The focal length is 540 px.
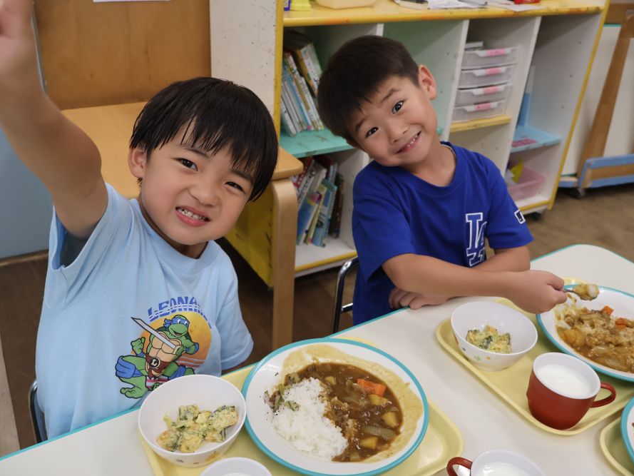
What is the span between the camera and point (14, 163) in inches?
89.9

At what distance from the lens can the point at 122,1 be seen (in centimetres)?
191

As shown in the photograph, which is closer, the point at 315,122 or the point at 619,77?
the point at 315,122

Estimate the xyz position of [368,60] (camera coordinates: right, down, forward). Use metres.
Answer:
(0.11, -0.39, 1.18)

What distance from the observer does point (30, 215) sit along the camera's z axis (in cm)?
243

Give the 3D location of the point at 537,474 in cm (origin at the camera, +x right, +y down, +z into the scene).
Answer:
(28, 30, 69)

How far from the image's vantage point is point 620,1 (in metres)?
3.22

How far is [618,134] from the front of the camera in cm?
345

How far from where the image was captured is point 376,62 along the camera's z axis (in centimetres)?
117

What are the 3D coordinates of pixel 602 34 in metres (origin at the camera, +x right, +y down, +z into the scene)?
(1.66, -1.18, 3.10)

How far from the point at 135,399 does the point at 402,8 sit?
6.11 ft

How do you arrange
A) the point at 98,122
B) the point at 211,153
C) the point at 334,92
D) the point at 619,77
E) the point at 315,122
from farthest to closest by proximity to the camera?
the point at 619,77, the point at 315,122, the point at 98,122, the point at 334,92, the point at 211,153

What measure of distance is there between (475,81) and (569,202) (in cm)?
136

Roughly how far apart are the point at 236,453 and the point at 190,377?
13 centimetres

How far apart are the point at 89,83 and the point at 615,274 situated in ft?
5.94

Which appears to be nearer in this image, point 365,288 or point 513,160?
point 365,288

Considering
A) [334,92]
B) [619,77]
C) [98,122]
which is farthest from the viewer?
[619,77]

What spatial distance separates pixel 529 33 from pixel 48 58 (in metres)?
2.11

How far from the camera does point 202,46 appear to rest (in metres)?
2.11

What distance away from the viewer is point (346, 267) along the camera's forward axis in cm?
136

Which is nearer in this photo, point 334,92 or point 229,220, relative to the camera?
point 229,220

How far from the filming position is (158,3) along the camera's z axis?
196cm

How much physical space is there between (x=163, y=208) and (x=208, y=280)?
20 centimetres
